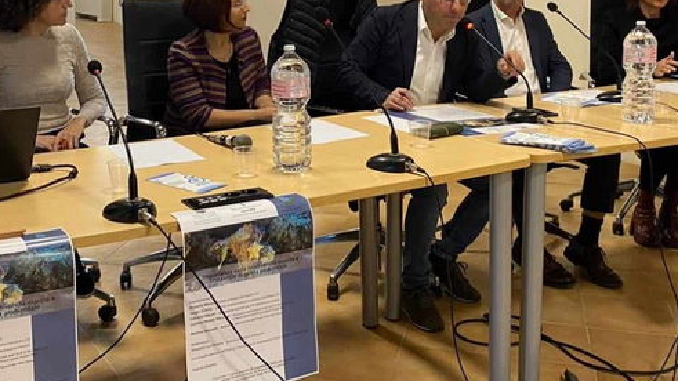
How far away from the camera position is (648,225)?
3555 mm

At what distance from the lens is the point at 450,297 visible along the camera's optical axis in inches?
117

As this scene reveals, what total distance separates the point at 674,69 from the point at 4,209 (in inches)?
99.2

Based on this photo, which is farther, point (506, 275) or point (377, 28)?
point (377, 28)

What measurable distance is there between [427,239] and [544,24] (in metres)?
0.94

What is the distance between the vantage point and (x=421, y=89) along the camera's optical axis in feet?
9.72

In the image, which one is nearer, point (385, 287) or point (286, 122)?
point (286, 122)

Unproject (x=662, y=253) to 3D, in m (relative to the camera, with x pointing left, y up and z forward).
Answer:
(-1.15, -0.22, 3.49)

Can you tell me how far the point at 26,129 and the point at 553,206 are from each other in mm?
2719

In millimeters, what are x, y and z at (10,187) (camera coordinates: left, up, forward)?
(663, 7, 1861)

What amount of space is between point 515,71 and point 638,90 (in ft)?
1.10

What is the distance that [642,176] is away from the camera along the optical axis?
142 inches

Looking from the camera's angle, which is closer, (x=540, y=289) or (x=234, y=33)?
(x=540, y=289)

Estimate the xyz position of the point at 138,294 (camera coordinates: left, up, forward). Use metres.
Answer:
(0.66, -0.34, 3.06)

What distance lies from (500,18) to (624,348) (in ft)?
3.76

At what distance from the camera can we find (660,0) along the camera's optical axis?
11.4ft

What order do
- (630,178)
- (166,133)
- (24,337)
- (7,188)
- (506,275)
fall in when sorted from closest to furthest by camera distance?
(24,337) → (7,188) → (506,275) → (166,133) → (630,178)

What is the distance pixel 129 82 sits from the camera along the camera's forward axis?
117 inches

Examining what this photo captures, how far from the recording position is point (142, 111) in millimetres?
3009

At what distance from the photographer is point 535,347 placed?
2312 millimetres

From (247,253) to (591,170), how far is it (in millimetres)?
1766

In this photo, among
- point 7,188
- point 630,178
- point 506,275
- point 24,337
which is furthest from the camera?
point 630,178

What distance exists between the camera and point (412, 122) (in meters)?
2.54
